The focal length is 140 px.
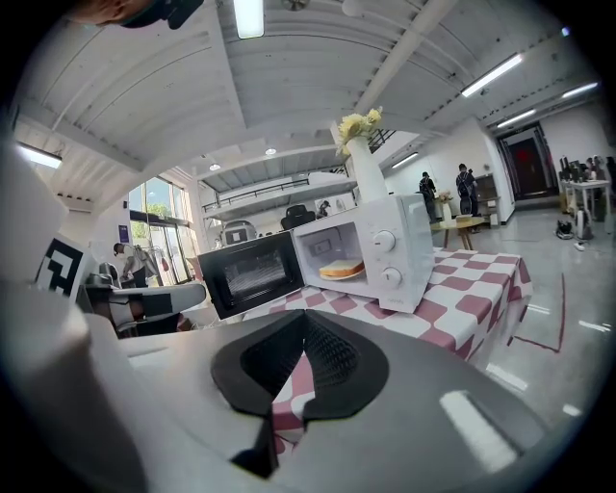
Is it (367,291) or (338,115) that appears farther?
(338,115)

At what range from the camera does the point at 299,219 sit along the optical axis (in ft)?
6.577

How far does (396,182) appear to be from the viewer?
4296 mm

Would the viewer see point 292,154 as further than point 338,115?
No

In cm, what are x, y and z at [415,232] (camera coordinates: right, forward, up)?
(22.7, 25.9, 1.2)

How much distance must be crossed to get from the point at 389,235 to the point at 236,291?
492mm

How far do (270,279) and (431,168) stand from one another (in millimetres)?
5008

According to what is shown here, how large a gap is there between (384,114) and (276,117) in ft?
6.718

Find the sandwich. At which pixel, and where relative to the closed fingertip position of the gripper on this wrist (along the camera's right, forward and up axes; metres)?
[342, 268], offset (0.119, 0.326, -0.039)

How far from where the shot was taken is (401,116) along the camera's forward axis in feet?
7.005

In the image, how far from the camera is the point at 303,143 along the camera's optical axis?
134.17 inches

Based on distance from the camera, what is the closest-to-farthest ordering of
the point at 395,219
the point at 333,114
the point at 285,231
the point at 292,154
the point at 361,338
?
1. the point at 361,338
2. the point at 395,219
3. the point at 285,231
4. the point at 292,154
5. the point at 333,114

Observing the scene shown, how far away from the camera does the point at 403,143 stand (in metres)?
2.965

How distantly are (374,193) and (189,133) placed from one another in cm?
259.9

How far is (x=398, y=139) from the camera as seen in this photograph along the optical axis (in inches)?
118.75

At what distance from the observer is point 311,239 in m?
0.626

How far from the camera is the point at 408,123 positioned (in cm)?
223.5

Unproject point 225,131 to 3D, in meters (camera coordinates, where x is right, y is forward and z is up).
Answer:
(-1.172, 1.678, 1.565)
